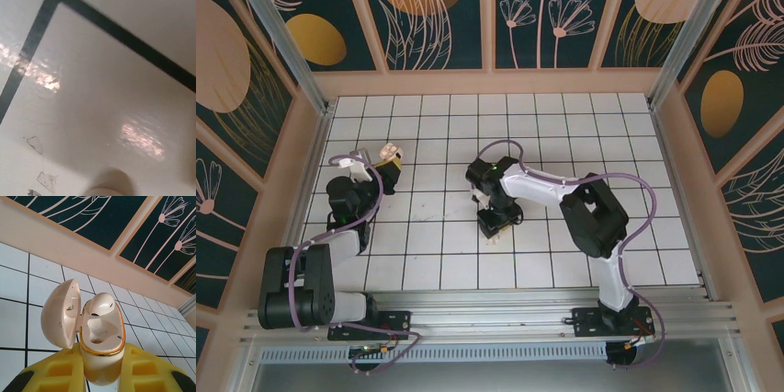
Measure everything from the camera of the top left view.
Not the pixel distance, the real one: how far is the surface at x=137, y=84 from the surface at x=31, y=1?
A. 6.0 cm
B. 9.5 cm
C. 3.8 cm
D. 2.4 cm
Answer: C. 3.8 cm
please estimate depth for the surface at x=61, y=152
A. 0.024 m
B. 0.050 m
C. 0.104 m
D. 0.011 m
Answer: C. 0.104 m
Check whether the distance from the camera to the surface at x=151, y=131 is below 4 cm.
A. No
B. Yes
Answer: A. No
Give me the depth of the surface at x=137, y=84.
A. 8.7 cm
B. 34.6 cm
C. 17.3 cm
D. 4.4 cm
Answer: A. 8.7 cm
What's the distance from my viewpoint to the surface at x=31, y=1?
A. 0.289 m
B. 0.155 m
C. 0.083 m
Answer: C. 0.083 m
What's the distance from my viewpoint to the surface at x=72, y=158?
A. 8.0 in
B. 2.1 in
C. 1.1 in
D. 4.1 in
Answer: D. 4.1 in
